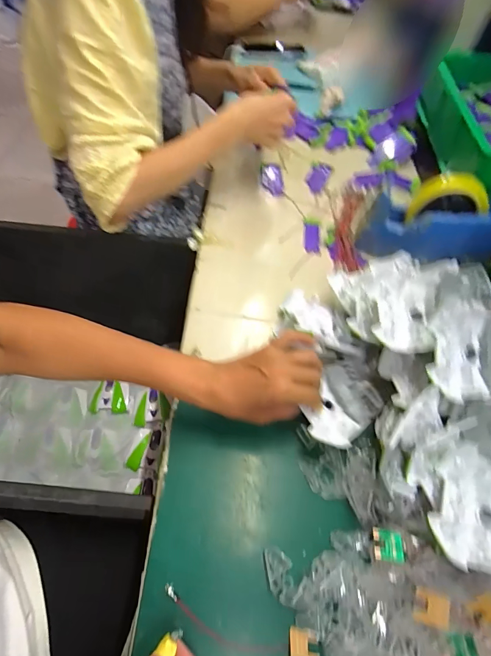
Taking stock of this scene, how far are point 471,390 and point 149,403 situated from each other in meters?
0.58

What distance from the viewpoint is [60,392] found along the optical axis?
0.75m

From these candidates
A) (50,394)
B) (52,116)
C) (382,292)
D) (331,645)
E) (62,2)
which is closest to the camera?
(331,645)

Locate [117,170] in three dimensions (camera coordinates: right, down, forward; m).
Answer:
(-0.177, -0.203, 0.508)

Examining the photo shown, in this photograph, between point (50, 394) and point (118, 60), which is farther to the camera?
point (50, 394)

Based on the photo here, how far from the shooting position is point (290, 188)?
29.25 inches

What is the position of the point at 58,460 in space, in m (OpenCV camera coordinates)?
(-0.383, 0.274, 0.649)

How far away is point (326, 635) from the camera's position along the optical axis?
0.28 m

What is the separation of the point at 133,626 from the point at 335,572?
7.75 inches

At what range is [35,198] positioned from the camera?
2032 mm

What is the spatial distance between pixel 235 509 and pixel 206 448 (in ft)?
0.25

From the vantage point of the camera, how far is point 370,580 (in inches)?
12.20

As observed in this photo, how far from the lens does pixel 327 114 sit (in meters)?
0.92

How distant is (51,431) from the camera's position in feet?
2.28

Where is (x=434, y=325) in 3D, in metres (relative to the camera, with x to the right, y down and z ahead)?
(0.192, 0.005, 0.394)

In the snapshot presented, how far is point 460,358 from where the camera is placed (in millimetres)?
401

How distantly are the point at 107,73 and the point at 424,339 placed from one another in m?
0.50

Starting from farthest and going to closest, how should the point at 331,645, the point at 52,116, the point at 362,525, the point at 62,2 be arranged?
the point at 52,116 → the point at 62,2 → the point at 362,525 → the point at 331,645

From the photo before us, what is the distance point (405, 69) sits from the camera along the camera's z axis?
2.992ft

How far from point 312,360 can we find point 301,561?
8.13 inches

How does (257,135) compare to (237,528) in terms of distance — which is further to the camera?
(257,135)

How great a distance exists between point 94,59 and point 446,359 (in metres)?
0.55
